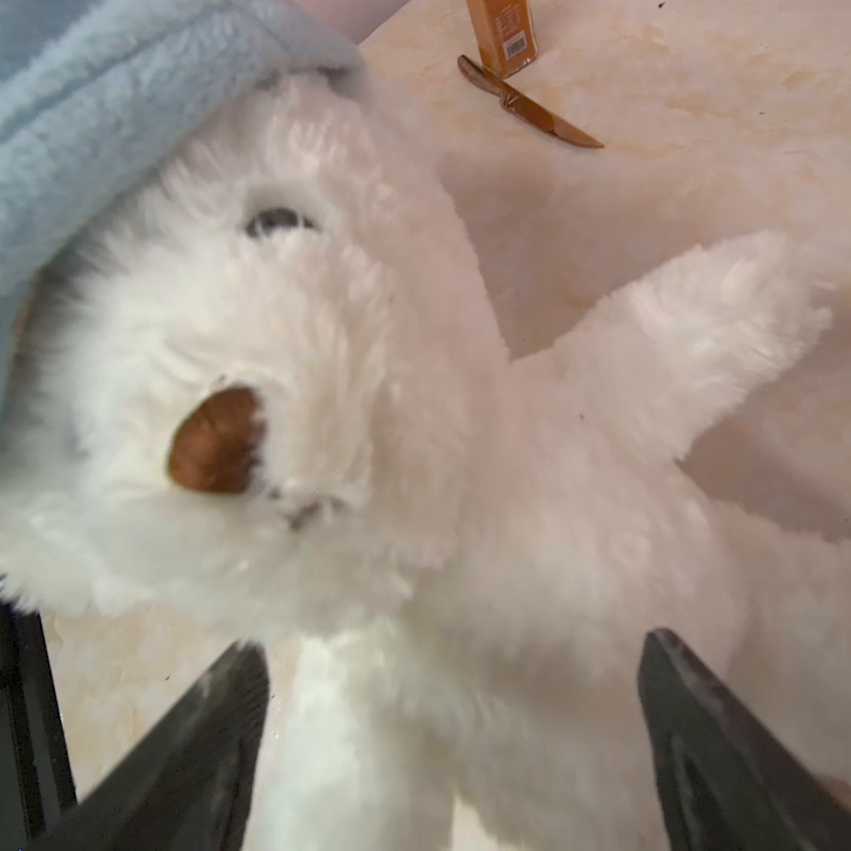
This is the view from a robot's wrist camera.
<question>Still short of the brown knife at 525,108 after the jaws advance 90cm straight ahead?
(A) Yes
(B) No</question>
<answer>(B)</answer>
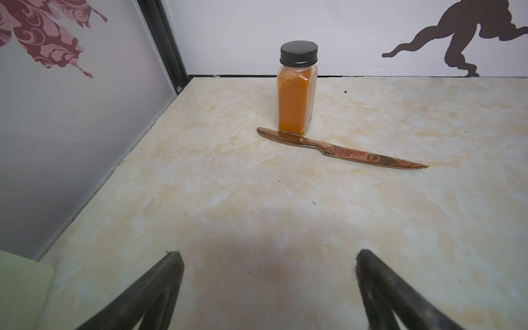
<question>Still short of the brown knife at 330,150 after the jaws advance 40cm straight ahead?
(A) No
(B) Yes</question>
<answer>(A)</answer>
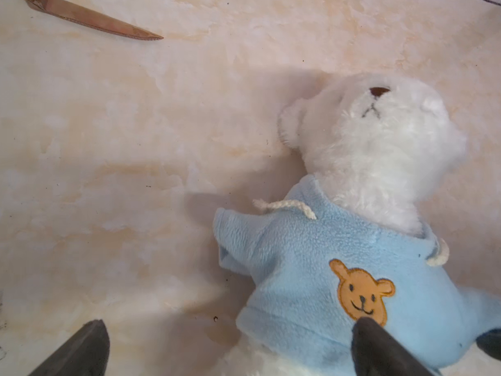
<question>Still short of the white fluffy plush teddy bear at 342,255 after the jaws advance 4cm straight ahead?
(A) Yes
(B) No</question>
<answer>(A)</answer>
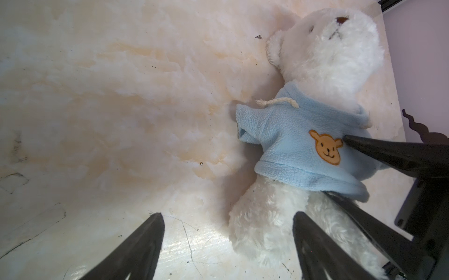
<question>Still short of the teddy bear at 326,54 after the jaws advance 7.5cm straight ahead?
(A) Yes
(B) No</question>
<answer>(A)</answer>
